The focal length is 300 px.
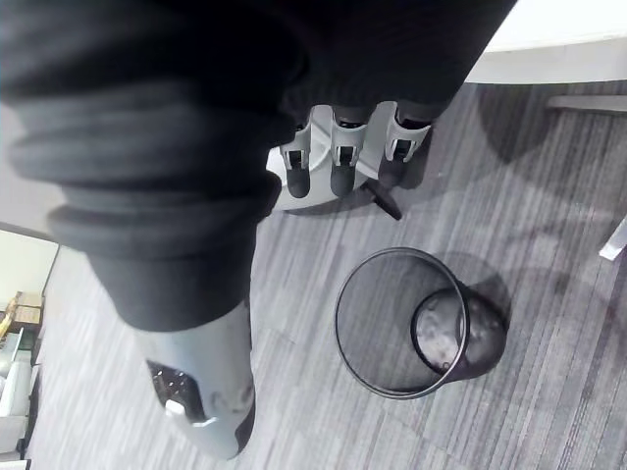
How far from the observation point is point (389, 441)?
2.060ft

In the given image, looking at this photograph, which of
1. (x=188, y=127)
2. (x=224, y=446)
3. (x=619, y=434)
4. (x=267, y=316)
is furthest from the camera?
(x=267, y=316)

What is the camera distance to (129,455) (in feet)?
4.797

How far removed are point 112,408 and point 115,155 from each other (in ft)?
8.053

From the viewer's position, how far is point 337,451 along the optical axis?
69.7 centimetres

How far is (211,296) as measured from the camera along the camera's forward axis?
0.058m

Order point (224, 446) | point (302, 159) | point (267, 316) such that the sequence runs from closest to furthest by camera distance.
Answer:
point (224, 446) < point (302, 159) < point (267, 316)

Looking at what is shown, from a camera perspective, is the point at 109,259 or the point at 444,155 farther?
the point at 444,155

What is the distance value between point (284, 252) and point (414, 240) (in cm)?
50.8

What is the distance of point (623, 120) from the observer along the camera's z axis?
53.5cm

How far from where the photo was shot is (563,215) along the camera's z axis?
22.04 inches

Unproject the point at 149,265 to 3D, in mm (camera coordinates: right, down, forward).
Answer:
(-28, 5, 50)

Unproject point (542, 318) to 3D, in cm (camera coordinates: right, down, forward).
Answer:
(40.5, 14.8, 53.4)

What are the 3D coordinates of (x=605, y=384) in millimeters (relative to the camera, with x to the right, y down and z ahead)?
(447, 228, 450)

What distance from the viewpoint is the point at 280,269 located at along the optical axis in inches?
42.30

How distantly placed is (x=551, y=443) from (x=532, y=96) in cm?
65.5

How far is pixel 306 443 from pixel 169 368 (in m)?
0.870

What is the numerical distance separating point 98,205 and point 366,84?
62 millimetres

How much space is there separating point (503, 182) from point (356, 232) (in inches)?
14.55

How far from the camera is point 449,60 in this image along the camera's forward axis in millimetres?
72

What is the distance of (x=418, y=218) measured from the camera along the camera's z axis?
2.437ft

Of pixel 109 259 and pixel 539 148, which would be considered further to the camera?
pixel 539 148

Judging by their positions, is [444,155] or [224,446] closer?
[224,446]
